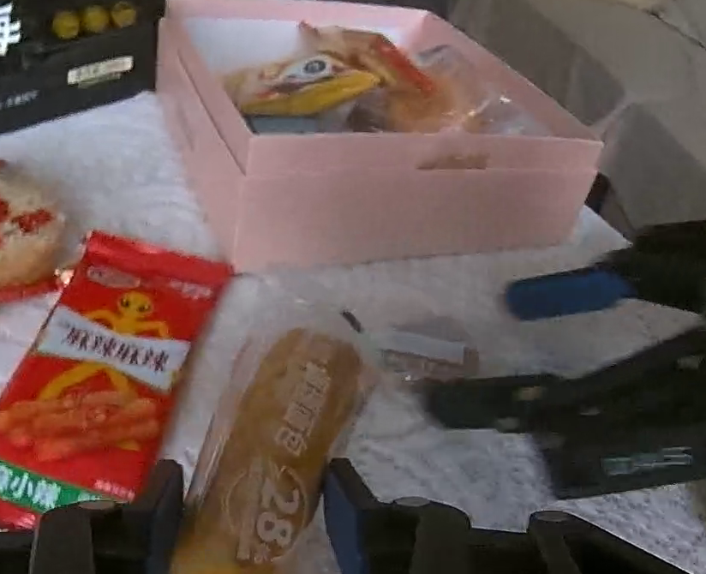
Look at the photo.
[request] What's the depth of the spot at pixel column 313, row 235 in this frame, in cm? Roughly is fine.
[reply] Approximately 28 cm.
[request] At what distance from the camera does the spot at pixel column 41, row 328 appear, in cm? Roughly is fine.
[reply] Looks like 22 cm.
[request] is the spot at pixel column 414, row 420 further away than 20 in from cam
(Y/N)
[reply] N
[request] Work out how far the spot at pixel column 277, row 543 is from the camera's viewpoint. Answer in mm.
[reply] Its depth is about 131 mm.
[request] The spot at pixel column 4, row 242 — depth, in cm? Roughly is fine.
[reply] Around 24 cm.
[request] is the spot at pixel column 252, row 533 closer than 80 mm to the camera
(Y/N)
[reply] N
